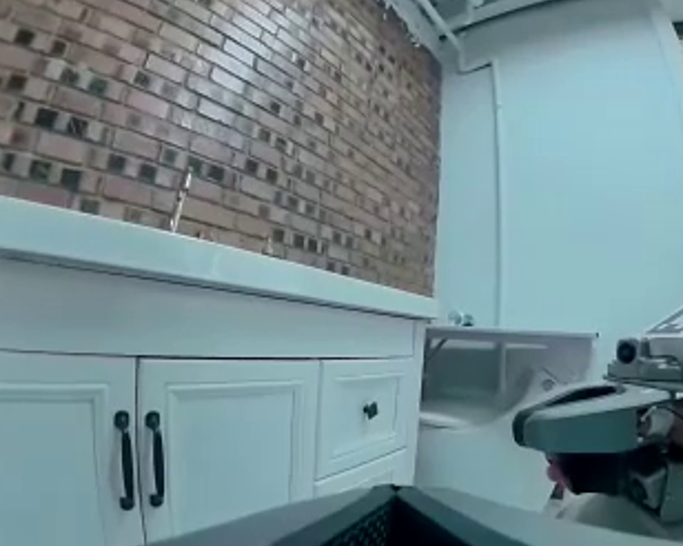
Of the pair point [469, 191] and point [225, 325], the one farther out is point [469, 191].
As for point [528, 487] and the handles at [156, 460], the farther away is point [528, 487].
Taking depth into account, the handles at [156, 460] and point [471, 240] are 168 centimetres apart.
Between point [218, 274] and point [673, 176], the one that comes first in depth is point [218, 274].
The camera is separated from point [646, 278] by 107 centimetres.
